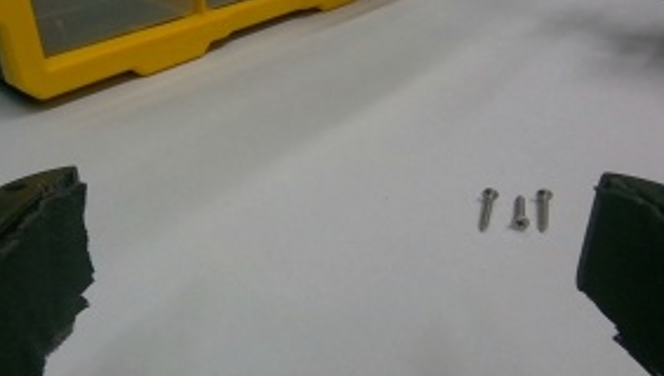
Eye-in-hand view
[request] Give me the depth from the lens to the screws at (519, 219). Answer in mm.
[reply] That's 232mm.
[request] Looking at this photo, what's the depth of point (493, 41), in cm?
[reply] Roughly 41.9cm from the viewpoint.
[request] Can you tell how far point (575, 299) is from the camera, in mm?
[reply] 199mm from the camera.
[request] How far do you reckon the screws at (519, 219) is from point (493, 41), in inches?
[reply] Close to 9.2in.
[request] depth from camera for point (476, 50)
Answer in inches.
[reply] Roughly 15.8in.
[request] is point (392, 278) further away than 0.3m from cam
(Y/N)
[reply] N
